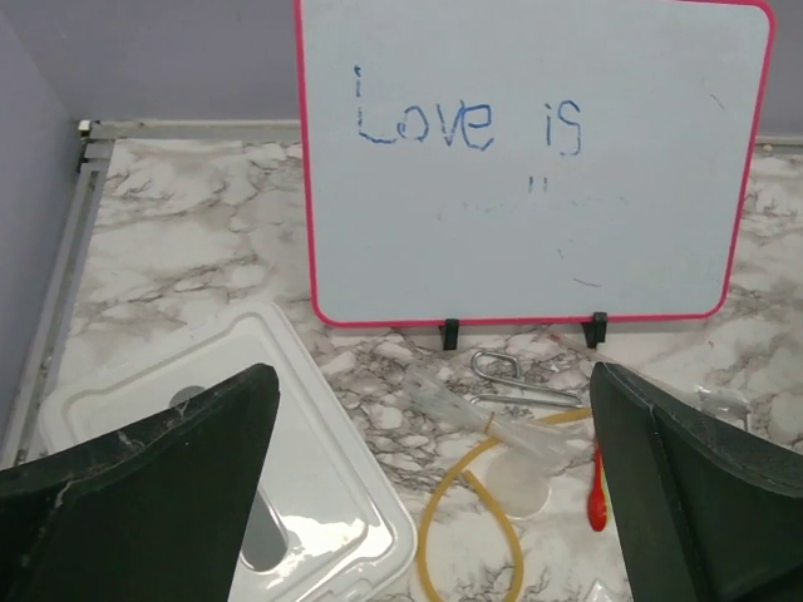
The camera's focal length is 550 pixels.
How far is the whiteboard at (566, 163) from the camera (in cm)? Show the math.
Physical size ≈ 41.4 cm
Edges: (305, 163), (748, 163)
Size in pixels = 748 - 305 = 443 px
Depth = focal length * physical size / size in pixels = 550 * 41.4 / 443 = 51.4 cm
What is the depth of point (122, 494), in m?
0.079
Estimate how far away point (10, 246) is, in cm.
50.4
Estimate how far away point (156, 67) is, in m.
0.585
